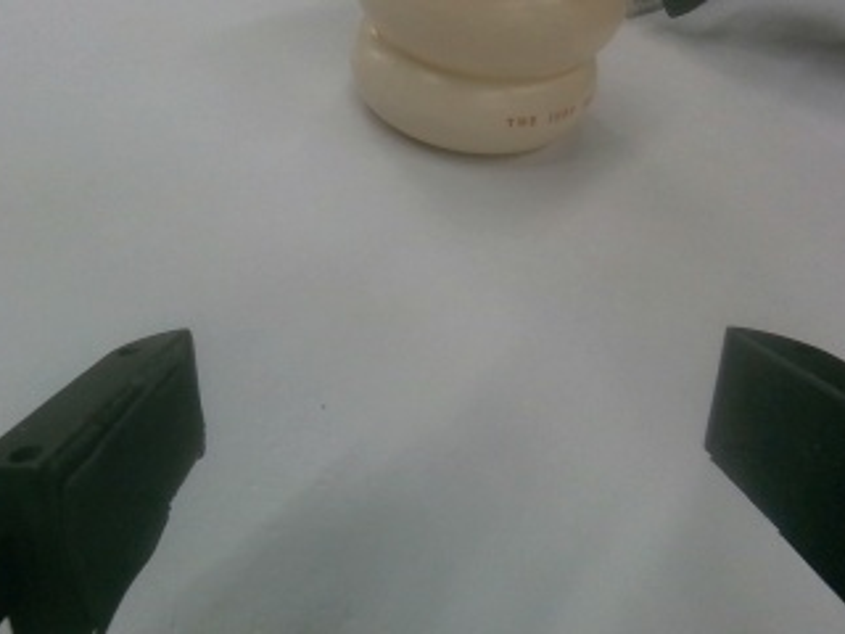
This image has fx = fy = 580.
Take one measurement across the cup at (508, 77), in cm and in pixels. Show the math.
Real size ≈ 9.3 cm
Edge pixels: (355, 77), (595, 77)
Apparent size = 595 − 355 = 240 px
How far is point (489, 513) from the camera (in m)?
0.14
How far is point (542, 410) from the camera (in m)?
0.16
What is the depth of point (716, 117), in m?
0.27
